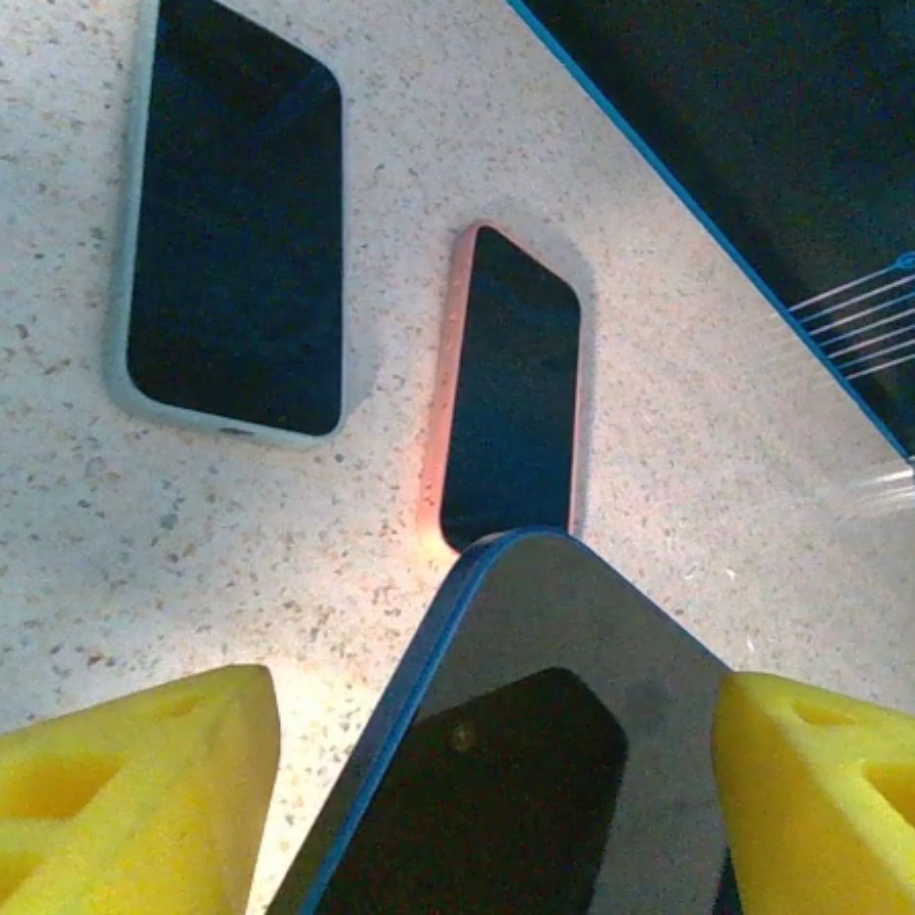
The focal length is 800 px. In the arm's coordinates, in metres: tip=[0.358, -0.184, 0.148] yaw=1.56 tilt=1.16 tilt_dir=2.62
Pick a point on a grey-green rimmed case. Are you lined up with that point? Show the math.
Grey-green rimmed case: pixel (234, 209)
Where the gripper would land if lowered vertically: (43, 751)
Error right in the picture ≈ 0.014 m
Error up in the picture ≈ 0.156 m
Picture right, in the arm's axes = (cos(yaw), sin(yaw)) = (cos(1.56), sin(1.56)) = (0.011, 1.000)
Picture up, in the arm's axes = (-sin(yaw), cos(yaw)) = (-1.000, 0.011)
Move = error right · picture right + error up · picture up = 0.014 · (0.011, 1.000) + 0.156 · (-1.000, 0.011) = (-0.156, 0.016) m
Goal = tip + move = (0.358, -0.184) + (-0.156, 0.016) = (0.202, -0.168) m
Distance to move = √((-0.156)² + 0.016²) = 0.157 m
Lined up (within 0.02 m)? 0.157 ≥ 0.02, so no
